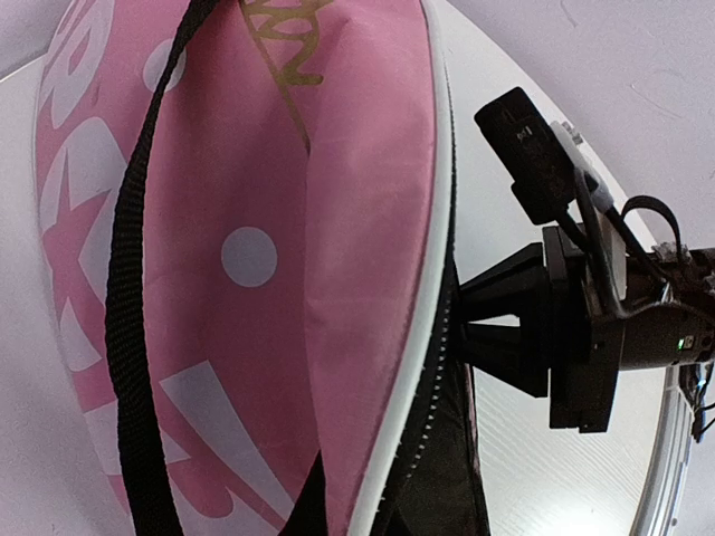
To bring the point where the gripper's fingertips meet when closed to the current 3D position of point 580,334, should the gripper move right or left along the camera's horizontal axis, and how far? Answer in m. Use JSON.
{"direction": "right", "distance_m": 0.095}

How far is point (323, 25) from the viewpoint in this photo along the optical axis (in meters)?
0.101

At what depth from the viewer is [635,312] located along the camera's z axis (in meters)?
0.123

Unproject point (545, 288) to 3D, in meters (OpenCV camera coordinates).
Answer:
(0.082, 0.011, 0.142)

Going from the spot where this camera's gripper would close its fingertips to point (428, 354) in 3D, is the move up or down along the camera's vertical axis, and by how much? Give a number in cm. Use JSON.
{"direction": "up", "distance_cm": 3.7}

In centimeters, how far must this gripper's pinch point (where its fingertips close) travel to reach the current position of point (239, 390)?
5.1

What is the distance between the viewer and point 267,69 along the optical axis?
111mm

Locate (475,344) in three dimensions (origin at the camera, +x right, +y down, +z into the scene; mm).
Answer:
(63, 41, 178)

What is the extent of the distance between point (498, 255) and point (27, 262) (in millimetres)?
332

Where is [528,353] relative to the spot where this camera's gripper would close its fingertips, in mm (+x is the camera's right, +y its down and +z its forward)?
(84, -11, 65)

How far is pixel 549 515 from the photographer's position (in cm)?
22.9

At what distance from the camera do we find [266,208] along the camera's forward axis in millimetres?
117

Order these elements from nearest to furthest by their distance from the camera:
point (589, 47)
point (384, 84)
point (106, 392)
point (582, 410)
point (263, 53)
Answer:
point (384, 84), point (263, 53), point (582, 410), point (106, 392), point (589, 47)

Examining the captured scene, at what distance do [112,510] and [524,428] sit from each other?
27.4cm

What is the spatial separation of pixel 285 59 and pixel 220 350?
0.330ft

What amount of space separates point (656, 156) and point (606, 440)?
1.476 ft

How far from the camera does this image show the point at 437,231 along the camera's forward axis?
2.68 inches

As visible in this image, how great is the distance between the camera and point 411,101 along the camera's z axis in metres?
0.077

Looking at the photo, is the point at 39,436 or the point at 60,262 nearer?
the point at 39,436

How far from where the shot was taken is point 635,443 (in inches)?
12.00

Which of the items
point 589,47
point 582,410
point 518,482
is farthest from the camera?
point 589,47

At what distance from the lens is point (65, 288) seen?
0.527 feet

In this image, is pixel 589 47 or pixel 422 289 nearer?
pixel 422 289

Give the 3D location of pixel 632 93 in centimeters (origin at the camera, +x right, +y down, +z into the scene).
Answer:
(42.9, -25.3, 41.9)

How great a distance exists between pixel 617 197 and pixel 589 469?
0.404 m

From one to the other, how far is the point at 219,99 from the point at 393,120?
7.5cm
